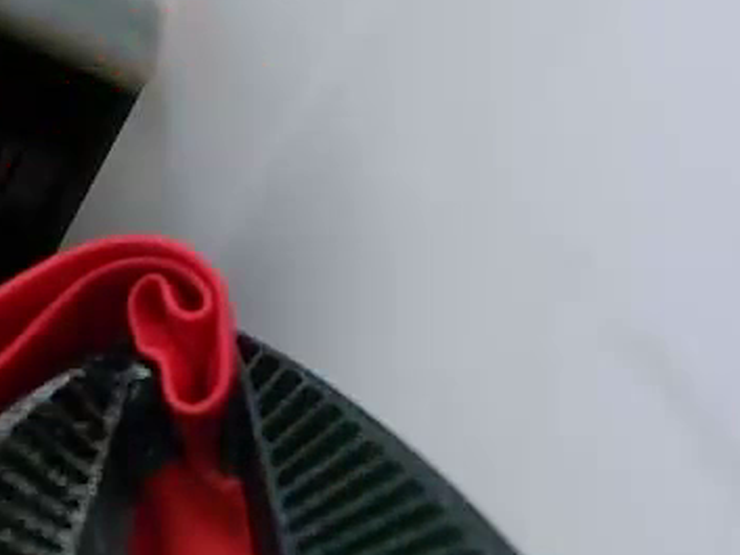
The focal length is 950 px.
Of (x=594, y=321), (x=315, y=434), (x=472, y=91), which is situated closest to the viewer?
(x=315, y=434)

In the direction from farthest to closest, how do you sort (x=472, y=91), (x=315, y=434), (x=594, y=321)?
(x=472, y=91)
(x=594, y=321)
(x=315, y=434)

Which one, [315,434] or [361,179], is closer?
[315,434]

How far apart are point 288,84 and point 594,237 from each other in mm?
603

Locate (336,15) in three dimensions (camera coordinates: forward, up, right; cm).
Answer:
(116.4, 32.5, -4.0)

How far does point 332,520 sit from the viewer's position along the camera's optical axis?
0.316 feet

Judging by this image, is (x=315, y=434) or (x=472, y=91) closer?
(x=315, y=434)

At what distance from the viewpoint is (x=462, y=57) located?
928mm

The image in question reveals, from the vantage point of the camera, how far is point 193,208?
130.1 cm

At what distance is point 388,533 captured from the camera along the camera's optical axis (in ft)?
0.315

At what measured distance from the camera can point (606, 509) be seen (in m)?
0.626

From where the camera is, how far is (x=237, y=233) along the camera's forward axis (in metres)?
1.189

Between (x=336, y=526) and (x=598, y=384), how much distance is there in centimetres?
59.1

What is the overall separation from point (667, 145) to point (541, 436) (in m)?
0.219

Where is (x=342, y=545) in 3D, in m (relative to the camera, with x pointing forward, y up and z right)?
(0.094, -0.025, -0.003)

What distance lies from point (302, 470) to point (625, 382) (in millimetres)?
570

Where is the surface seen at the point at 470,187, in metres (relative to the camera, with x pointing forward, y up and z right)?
(0.848, 0.079, 0.088)

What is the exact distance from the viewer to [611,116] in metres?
0.740

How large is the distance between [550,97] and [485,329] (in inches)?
7.96

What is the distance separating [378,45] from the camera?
106.9cm

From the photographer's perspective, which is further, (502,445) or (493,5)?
(493,5)

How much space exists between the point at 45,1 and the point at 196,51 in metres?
0.248

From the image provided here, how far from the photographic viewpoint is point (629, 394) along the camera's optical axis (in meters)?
0.642
